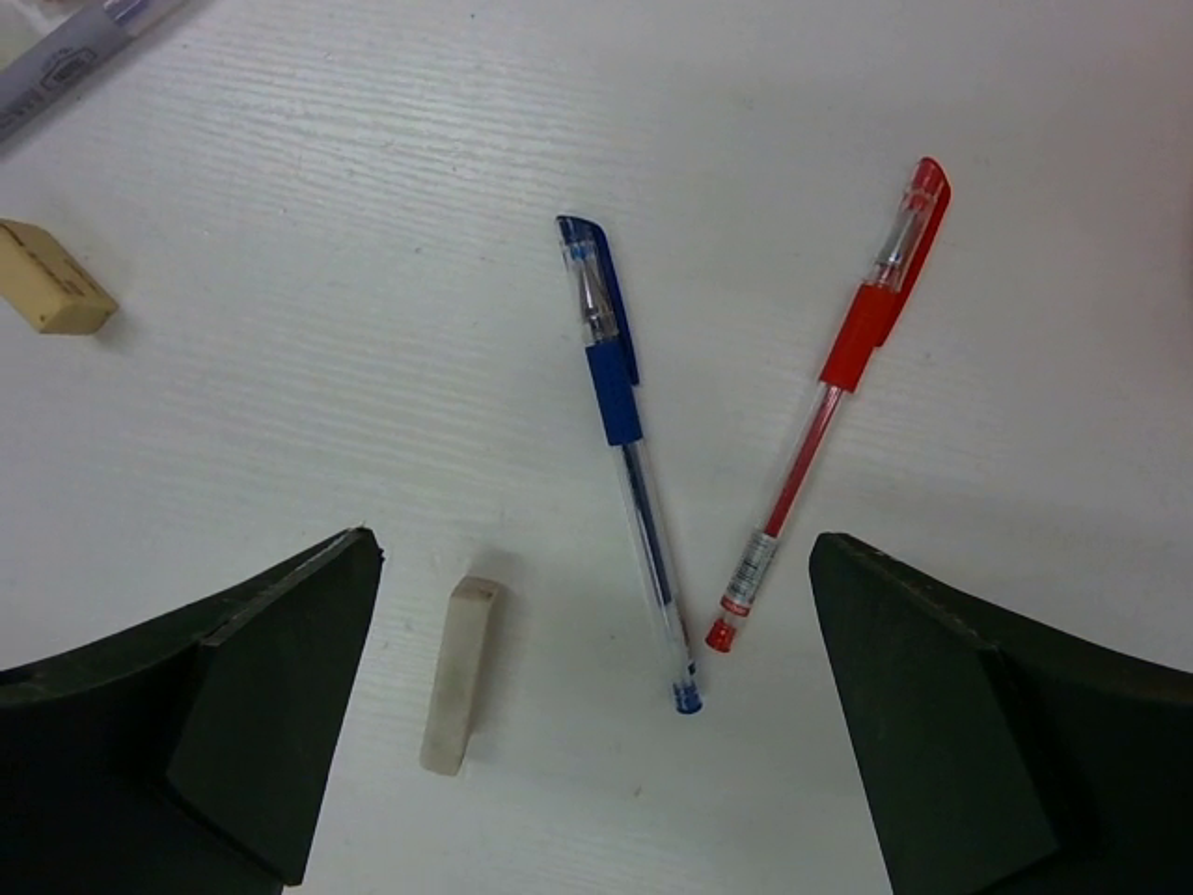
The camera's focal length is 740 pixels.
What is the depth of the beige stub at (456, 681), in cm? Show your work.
True size ≈ 5.7 cm
Endpoints: (435, 773), (480, 579)
Apparent size = √((480 - 435)² + (773 - 579)²) = 199 px
Distance = focal length · true size / apparent size = 740 · 5.7 / 199 = 21.2 cm
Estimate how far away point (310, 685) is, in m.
0.117
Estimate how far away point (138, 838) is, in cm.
7.5
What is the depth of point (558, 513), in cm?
21.8
